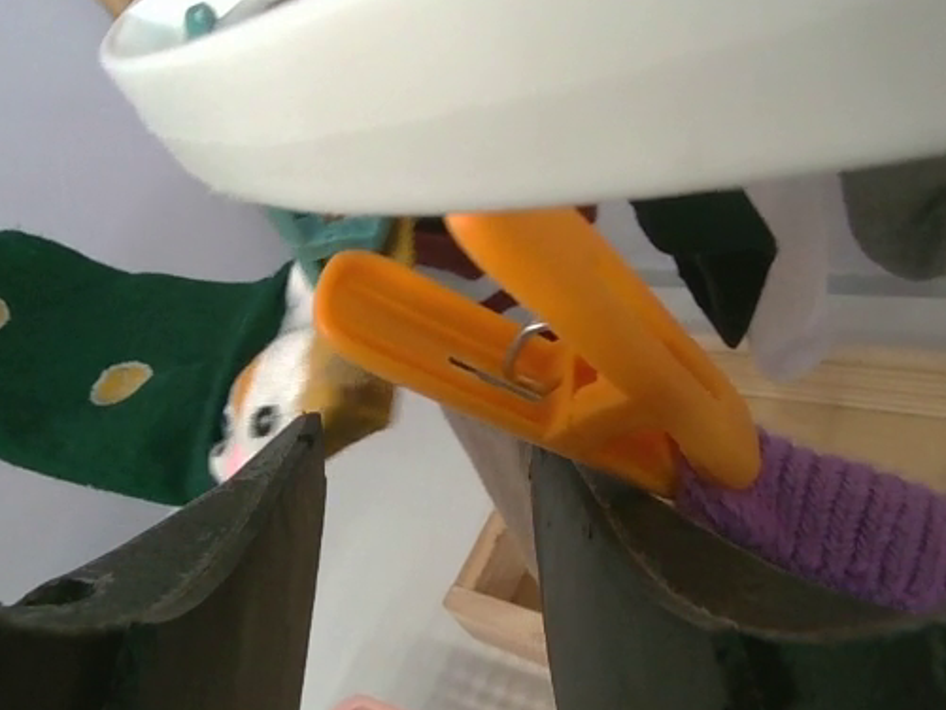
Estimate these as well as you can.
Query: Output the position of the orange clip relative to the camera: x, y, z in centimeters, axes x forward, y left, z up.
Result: [10.8, -2.1, -0.7]
